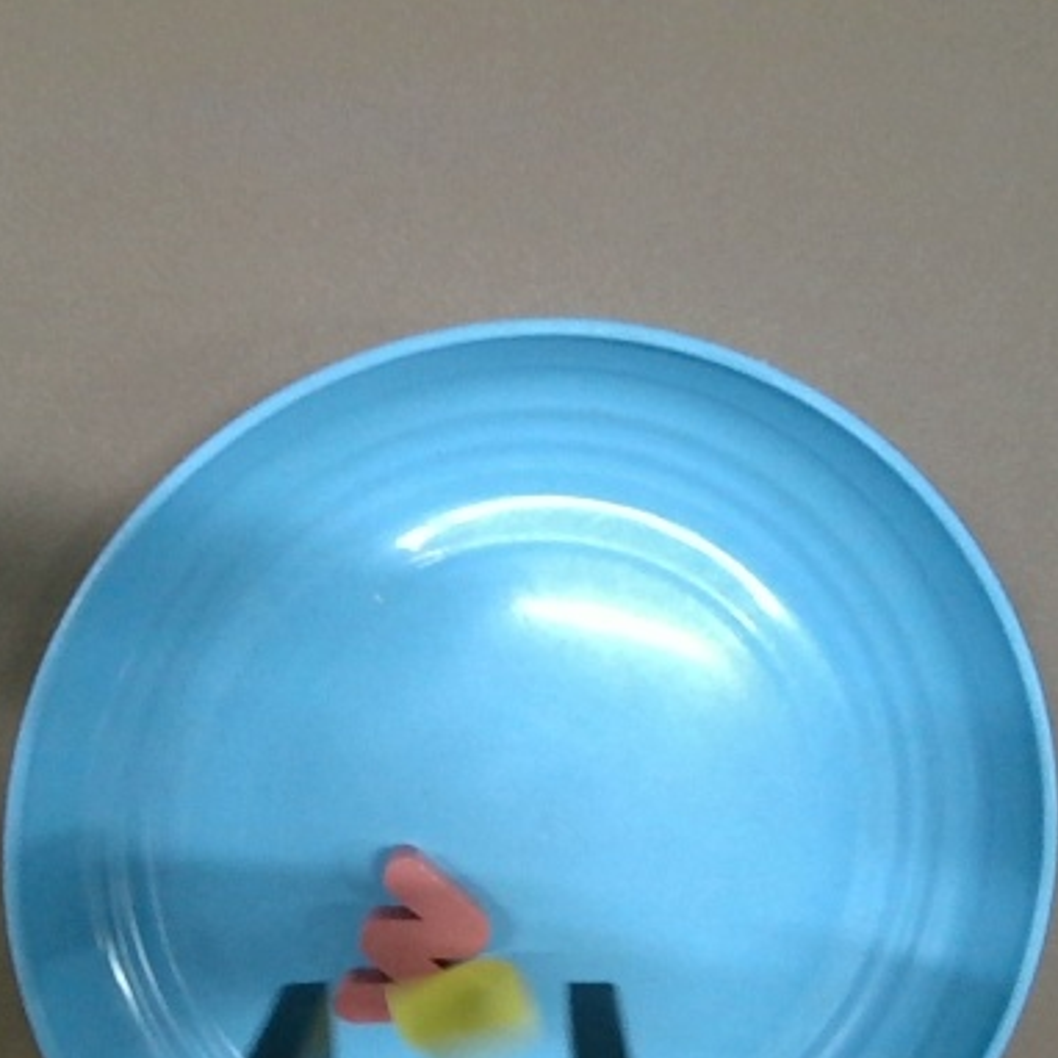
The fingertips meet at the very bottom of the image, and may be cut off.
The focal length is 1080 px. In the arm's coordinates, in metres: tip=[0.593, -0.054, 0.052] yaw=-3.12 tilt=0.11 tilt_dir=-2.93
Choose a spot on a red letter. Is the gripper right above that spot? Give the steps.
Red letter: pixel (408, 940)
Going straight down, the gripper lands at: (434, 927)
Offset right in the picture ~ -0.005 m
Offset up in the picture ~ -0.002 m
Picture right, in the arm's axes = (cos(yaw), sin(yaw)) = (cos(-3.12), sin(-3.12)) = (-1.000, -0.022)
Picture up, in the arm's axes = (-sin(yaw), cos(yaw)) = (0.022, -1.000)
Move = offset right * picture right + offset up * picture up = -0.005 * (-1.000, -0.022) + (-0.002) * (0.022, -1.000) = (0.005, 0.002) m
Goal = tip + move = (0.593, -0.054) + (0.005, 0.002) = (0.598, -0.052) m
Distance to move = sqrt(0.005**2 + 0.002**2) = 0.005 m
Lined up (within 0.02 m)? 0.005 < 0.02, so yes
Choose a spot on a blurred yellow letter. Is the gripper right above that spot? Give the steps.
Blurred yellow letter: pixel (463, 1009)
Going straight down, the gripper lands at: (434, 927)
Offset right in the picture ~ 0.005 m
Offset up in the picture ~ -0.016 m
Picture right, in the arm's axes = (cos(yaw), sin(yaw)) = (cos(-3.12), sin(-3.12)) = (-1.000, -0.022)
Picture up, in the arm's axes = (-sin(yaw), cos(yaw)) = (0.022, -1.000)
Move = offset right * picture right + offset up * picture up = 0.005 * (-1.000, -0.022) + (-0.016) * (0.022, -1.000) = (-0.005, 0.016) m
Goal = tip + move = (0.593, -0.054) + (-0.005, 0.016) = (0.588, -0.038) m
Distance to move = sqrt((-0.005)**2 + 0.016**2) = 0.017 m
Lined up (within 0.02 m)? 0.017 < 0.02, so yes
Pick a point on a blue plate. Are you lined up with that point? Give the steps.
Blue plate: pixel (735, 671)
Going straight down, the gripper lands at: (434, 927)
Offset right in the picture ~ 0.061 m
Offset up in the picture ~ 0.049 m
Picture right, in the arm's axes = (cos(yaw), sin(yaw)) = (cos(-3.12), sin(-3.12)) = (-1.000, -0.022)
Picture up, in the arm's axes = (-sin(yaw), cos(yaw)) = (0.022, -1.000)
Move = offset right * picture right + offset up * picture up = 0.061 * (-1.000, -0.022) + 0.049 * (0.022, -1.000) = (-0.060, -0.050) m
Goal = tip + move = (0.593, -0.054) + (-0.060, -0.050) = (0.533, -0.104) m
Distance to move = sqrt((-0.060)**2 + (-0.050)**2) = 0.078 m
Lined up (within 0.02 m)? 0.078 >= 0.02, so no
